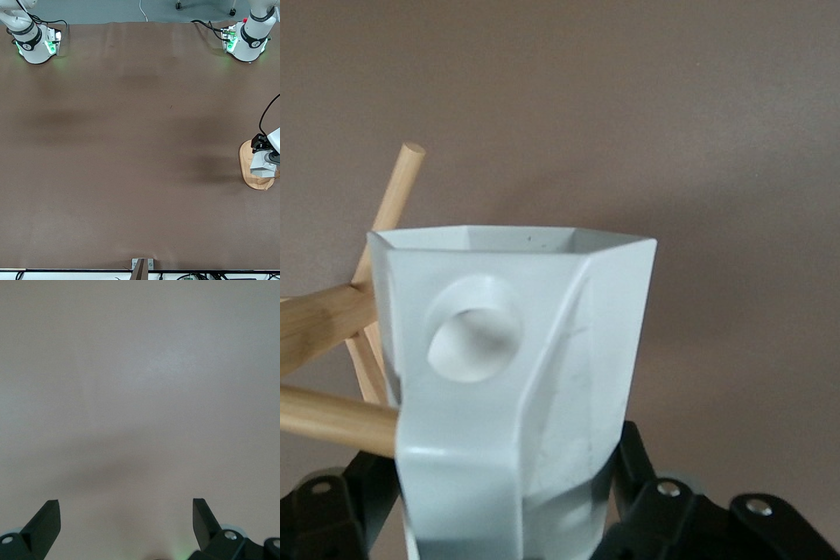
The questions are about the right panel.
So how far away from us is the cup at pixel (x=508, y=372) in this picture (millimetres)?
roughly 103mm
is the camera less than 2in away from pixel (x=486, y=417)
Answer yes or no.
no
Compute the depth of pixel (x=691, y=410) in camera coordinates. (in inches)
roughly 15.2in
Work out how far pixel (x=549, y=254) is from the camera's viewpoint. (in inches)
roughly 4.1in
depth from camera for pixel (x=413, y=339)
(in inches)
roughly 4.1in
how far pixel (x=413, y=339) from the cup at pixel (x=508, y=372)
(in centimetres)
roughly 2.4cm
